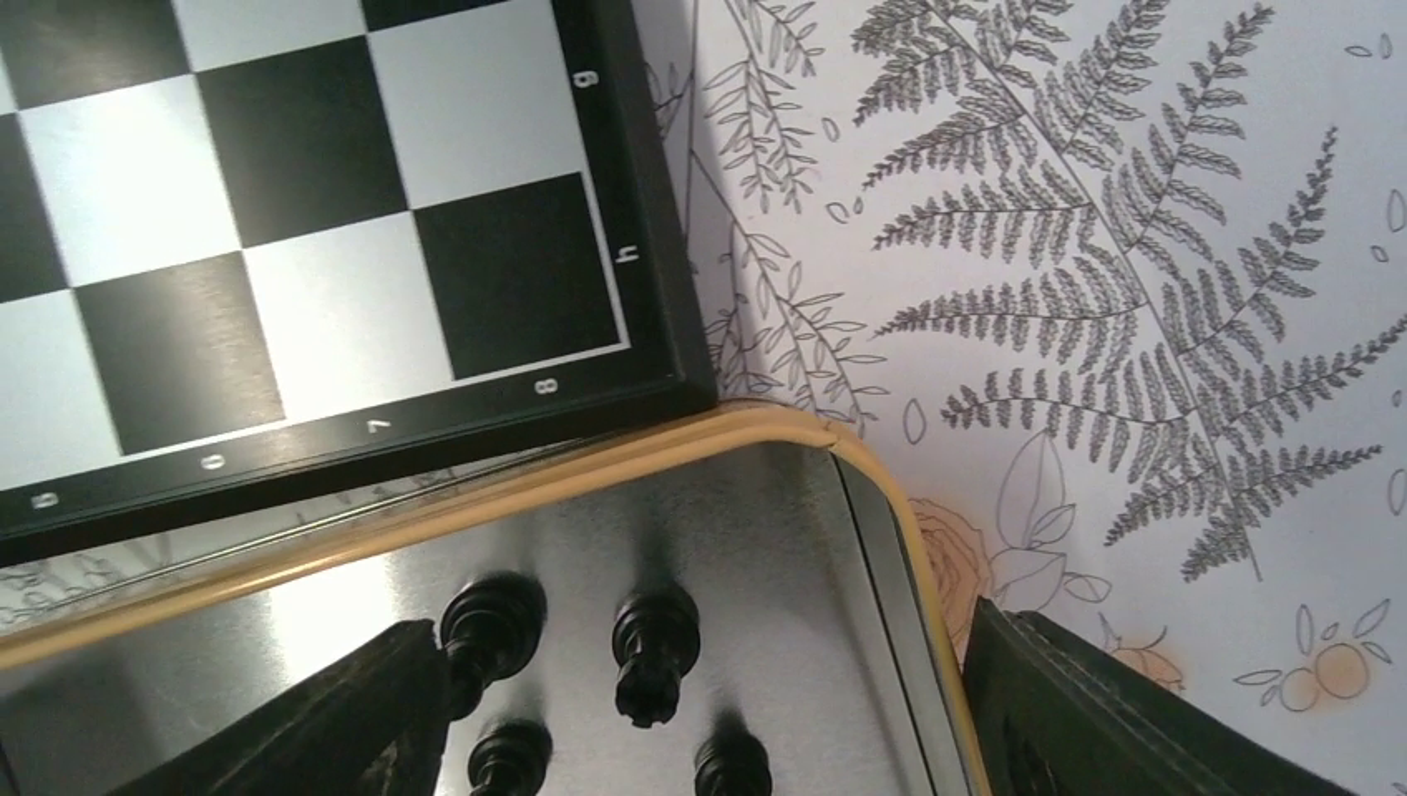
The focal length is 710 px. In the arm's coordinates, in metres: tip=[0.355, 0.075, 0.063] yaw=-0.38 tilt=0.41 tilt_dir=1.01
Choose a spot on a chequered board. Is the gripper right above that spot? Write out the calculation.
Chequered board: pixel (301, 224)
Where the gripper would land: (705, 564)
Error right in the image ≈ -0.073 m
Error up in the image ≈ 0.066 m
Image right, in the arm's axes = (cos(yaw), sin(yaw)) = (cos(-0.38), sin(-0.38)) = (0.929, -0.371)
Image up, in the arm's axes = (-sin(yaw), cos(yaw)) = (0.371, 0.929)
Move = error right × image right + error up × image up = -0.073 × (0.929, -0.371) + 0.066 × (0.371, 0.929) = (-0.043, 0.088) m
Target = tip + move = (0.355, 0.075) + (-0.043, 0.088) = (0.312, 0.163) m
Distance to move = √((-0.043)² + 0.088²) = 0.098 m
Lined up (within 0.02 m)? 0.098 ≥ 0.02, so no
